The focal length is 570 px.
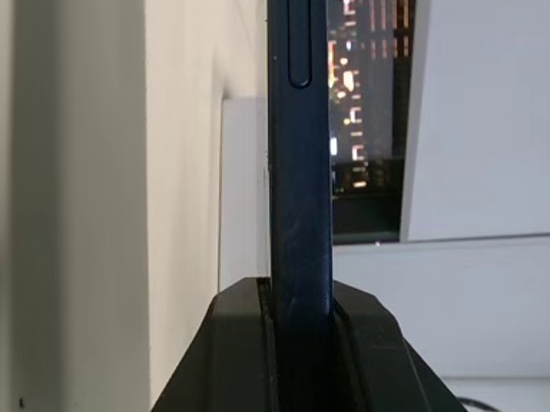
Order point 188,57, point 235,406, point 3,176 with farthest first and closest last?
point 188,57 > point 3,176 > point 235,406

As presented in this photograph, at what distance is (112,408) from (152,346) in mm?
38

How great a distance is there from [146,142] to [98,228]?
0.174 feet

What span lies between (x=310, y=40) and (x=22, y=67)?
79 millimetres

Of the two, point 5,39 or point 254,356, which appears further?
point 5,39

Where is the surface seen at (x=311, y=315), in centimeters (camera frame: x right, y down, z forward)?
(0.5, 1.5, 7.6)

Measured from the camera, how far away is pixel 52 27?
0.148m

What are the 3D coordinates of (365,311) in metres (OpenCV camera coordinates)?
(0.012, 0.015, 0.078)

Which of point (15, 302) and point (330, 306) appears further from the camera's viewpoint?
point (15, 302)

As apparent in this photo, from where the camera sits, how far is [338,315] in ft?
0.256

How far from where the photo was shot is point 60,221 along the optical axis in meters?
0.141

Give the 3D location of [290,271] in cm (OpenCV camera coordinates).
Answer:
(0.2, 0.9, 7.8)

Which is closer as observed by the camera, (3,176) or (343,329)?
(343,329)

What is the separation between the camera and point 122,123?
0.187 meters

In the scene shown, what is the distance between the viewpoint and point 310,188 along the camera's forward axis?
0.266ft

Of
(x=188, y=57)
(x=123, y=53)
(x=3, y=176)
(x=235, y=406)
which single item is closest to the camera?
(x=235, y=406)

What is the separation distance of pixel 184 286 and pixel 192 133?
0.077m

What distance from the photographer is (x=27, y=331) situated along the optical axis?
0.122m

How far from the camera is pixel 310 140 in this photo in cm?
8.2

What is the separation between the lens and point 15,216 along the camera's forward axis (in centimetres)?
12.2

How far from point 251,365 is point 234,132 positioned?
284 mm

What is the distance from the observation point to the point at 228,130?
1.120ft
